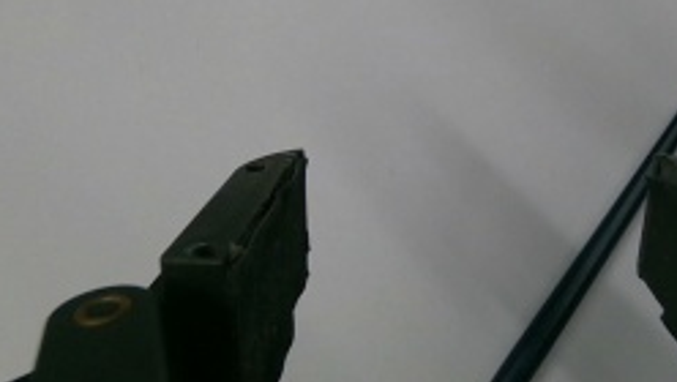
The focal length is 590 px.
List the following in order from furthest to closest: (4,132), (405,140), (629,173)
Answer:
(4,132), (405,140), (629,173)

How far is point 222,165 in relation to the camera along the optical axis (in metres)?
0.193

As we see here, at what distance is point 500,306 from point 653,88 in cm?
7.5

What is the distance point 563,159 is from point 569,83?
0.92 inches

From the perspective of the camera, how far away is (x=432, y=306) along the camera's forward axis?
0.163 metres

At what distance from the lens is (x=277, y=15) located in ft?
0.655

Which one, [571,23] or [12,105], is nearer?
[571,23]

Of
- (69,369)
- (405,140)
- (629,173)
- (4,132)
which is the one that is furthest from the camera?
(4,132)

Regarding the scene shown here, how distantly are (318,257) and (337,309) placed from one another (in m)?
0.016

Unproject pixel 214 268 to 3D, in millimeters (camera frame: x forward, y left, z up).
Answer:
(70, 14, -9)

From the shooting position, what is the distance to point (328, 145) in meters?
0.183

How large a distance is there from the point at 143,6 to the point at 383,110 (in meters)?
0.100

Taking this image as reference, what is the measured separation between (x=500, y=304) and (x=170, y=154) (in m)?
0.114

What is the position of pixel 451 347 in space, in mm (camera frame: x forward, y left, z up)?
(159, -31, -42)

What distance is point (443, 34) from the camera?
7.07 inches

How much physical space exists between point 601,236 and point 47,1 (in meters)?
0.212

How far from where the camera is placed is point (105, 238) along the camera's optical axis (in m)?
0.200

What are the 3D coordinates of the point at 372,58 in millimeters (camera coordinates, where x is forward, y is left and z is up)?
(185, -11, 42)

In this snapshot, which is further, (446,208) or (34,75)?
(34,75)

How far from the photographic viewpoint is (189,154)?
0.647ft

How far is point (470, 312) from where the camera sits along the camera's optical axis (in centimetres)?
15.9

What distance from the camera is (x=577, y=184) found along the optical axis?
0.157m

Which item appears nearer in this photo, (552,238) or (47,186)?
(552,238)
